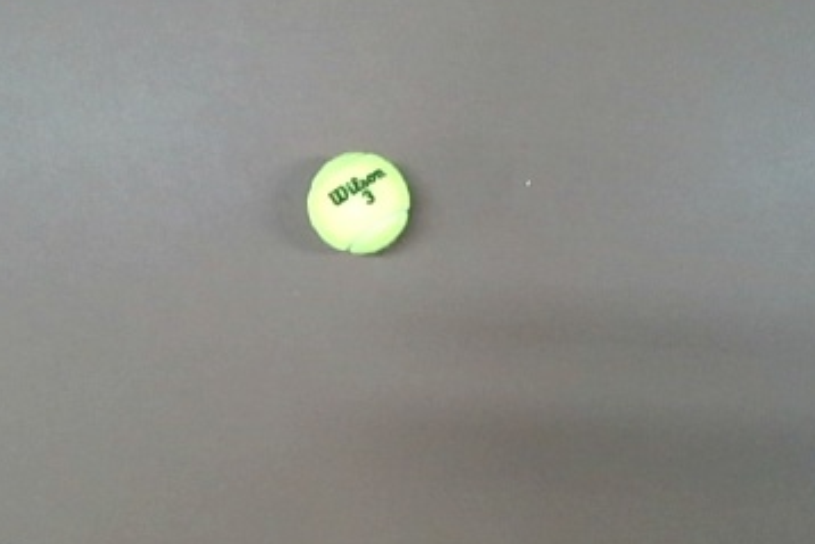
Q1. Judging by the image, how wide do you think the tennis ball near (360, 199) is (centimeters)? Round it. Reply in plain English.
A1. The tennis ball near (360, 199) is approximately 7 centimeters in width.

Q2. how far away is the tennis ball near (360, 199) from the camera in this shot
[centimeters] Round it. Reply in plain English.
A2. The distance between the lens and the tennis ball near (360, 199) is 58 centimeters.

